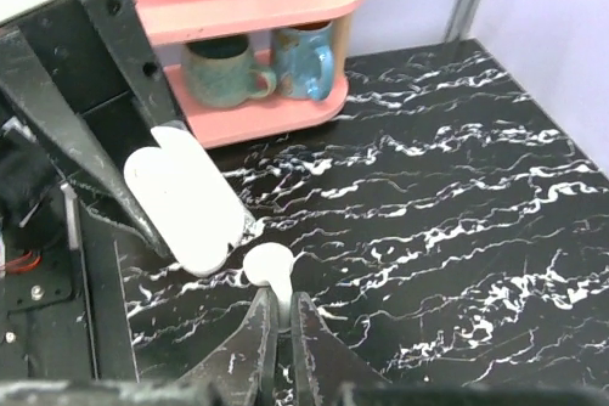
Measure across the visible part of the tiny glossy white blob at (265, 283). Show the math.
Real size ≈ 1.2 cm
Edges: (250, 283), (290, 285)
Size in pixels = √((290 − 250)² + (285 − 283)²) = 40 px
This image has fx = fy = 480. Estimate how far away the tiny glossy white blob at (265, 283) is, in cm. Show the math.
Depth = focal length × real size / size in pixels = 480 × 1.2 / 40 = 14.4 cm
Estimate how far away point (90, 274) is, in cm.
55.8
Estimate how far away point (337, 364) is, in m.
0.09
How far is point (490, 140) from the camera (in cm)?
73.7
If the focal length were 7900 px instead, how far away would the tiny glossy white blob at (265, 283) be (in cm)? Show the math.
Depth = focal length × real size / size in pixels = 7900 × 1.2 / 40 = 237.0 cm
